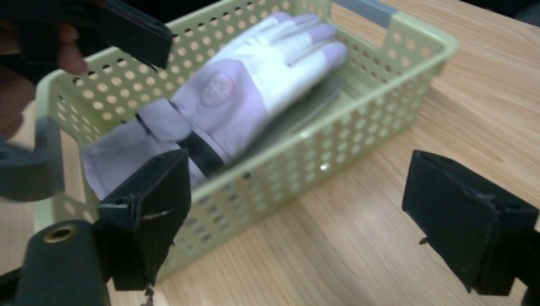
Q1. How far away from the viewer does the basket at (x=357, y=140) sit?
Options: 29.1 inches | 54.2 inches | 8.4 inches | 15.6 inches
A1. 8.4 inches

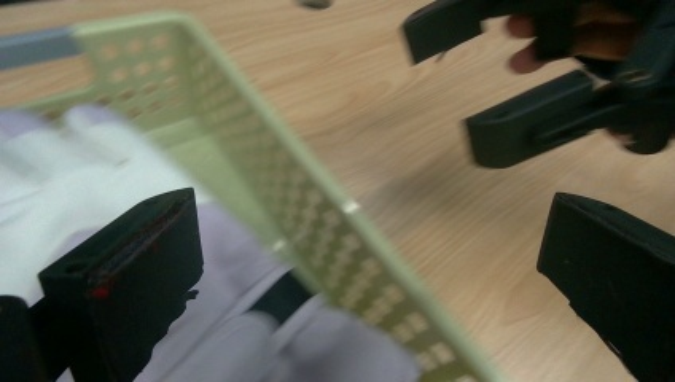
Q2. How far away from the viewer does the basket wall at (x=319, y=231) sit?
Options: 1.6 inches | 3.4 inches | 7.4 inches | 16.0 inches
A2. 7.4 inches

